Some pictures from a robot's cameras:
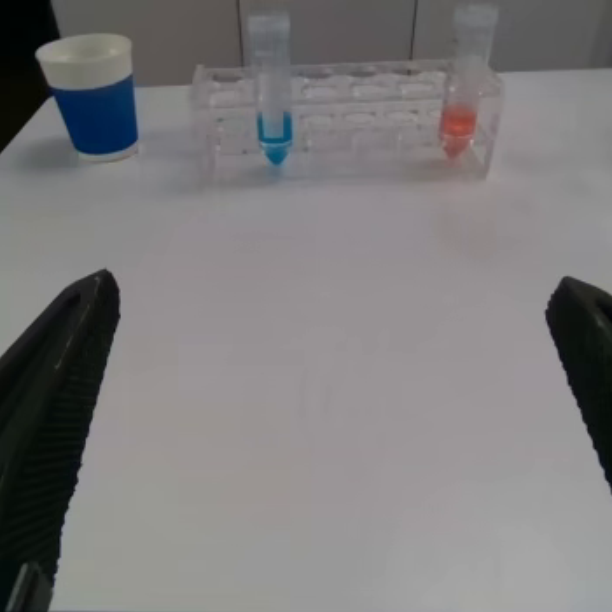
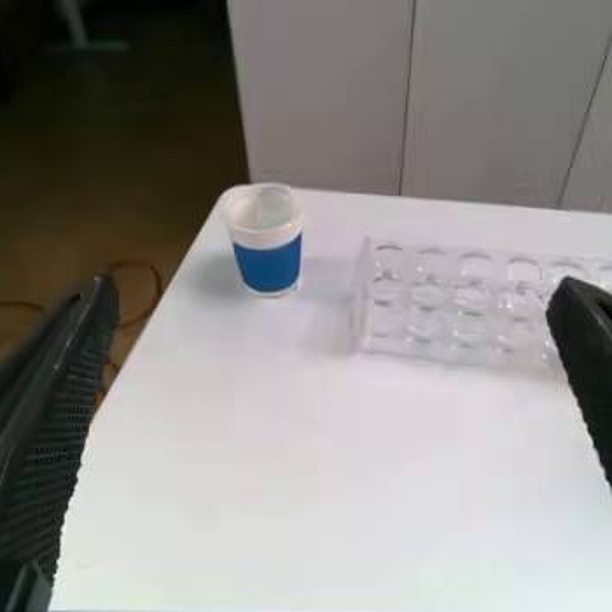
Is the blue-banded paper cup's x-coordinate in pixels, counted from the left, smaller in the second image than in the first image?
No
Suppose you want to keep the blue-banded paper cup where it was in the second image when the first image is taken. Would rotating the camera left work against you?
No
